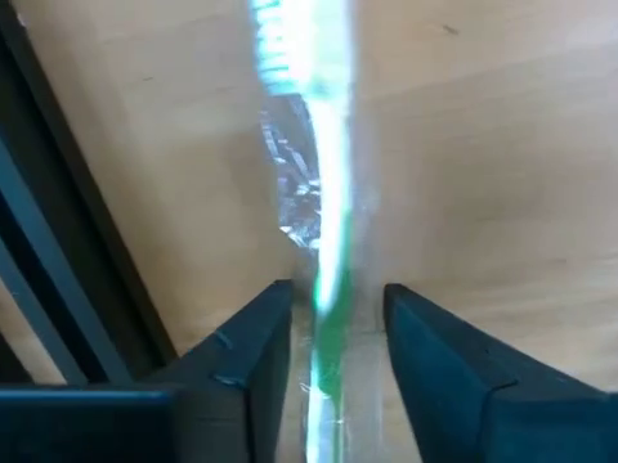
Prompt: camera to the black frame rail at (28, 193) distance pls
Tell me briefly.
Response: The camera is 8.2 centimetres from the black frame rail at (28, 193).

Prompt: The green toothbrush at (331, 256): nearer than 6 centimetres to the end effector's fingertips?
Response: Yes

Prompt: Tell me the sideways distance I'd have to cover to line up with the black frame rail at (28, 193). Tell me briefly.
Response: About 6.4 centimetres left.

Prompt: For alignment with the black frame rail at (28, 193), how much vertical motion in the tool frame does the gripper need? Tell me briefly.
Response: I'd say 3.5 centimetres up.

